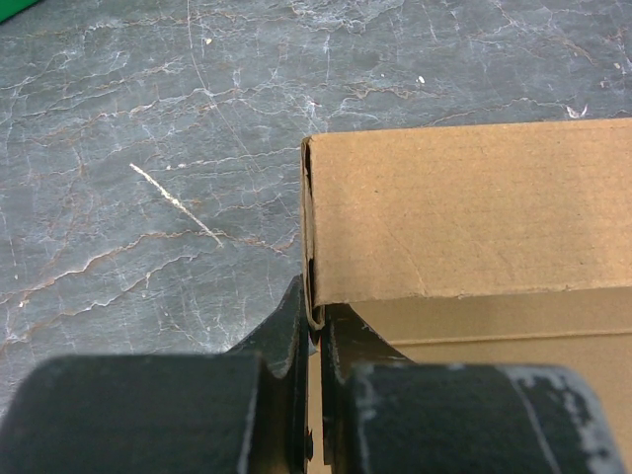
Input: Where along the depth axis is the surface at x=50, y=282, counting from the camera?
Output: 191 mm
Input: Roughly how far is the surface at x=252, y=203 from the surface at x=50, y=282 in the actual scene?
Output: 108 mm
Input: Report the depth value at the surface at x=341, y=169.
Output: 101 mm
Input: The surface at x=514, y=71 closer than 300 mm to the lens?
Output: yes
